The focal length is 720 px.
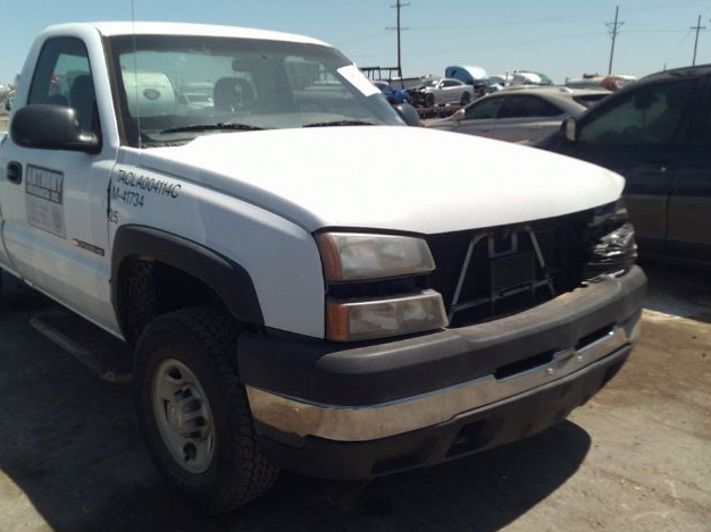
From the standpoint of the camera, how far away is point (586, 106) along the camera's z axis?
10699 mm

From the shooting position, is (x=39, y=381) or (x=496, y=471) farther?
(x=39, y=381)

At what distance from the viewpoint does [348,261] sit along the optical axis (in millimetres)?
2132

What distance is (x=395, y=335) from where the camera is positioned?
7.17ft

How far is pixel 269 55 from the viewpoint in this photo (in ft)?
12.5

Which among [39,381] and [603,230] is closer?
[603,230]

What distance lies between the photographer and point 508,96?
11157mm

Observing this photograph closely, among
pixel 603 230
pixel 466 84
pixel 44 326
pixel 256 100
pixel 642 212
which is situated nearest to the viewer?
pixel 603 230

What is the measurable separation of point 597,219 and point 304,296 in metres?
1.44

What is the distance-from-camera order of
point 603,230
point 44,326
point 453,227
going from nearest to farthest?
point 453,227, point 603,230, point 44,326

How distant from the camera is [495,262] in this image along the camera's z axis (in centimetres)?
254

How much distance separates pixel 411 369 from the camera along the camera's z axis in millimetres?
2131

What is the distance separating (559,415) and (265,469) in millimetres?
1086

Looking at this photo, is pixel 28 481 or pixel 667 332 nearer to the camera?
pixel 28 481

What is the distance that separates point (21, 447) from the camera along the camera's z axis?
3.37m

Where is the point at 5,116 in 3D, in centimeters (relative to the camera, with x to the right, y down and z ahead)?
(-290, -124, 590)

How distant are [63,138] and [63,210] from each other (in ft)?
1.78

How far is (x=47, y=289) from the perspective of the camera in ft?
13.1

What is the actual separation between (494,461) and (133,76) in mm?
2366

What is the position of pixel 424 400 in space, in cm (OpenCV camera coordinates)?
(21, 41, 217)

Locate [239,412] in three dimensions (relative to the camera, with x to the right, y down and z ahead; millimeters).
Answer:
(-392, 493, 2397)

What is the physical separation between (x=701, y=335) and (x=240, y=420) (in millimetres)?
3596

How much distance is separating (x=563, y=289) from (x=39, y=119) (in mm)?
2298
